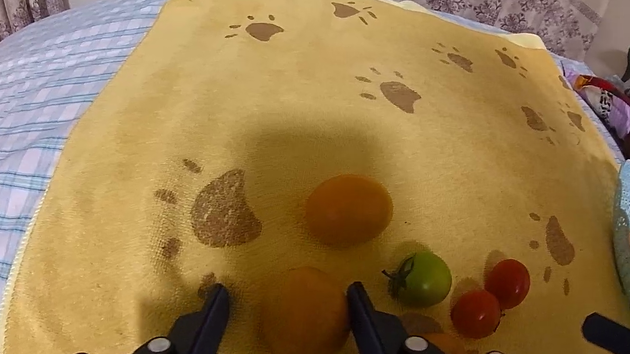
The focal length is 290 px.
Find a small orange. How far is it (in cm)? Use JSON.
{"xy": [351, 208], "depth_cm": 12.6}
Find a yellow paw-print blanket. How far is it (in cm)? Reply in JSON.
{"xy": [253, 93], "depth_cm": 19.1}
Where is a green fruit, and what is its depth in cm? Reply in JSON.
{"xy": [420, 281], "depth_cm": 11.8}
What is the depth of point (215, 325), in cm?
9.7
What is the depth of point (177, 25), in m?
0.25
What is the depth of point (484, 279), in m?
0.14
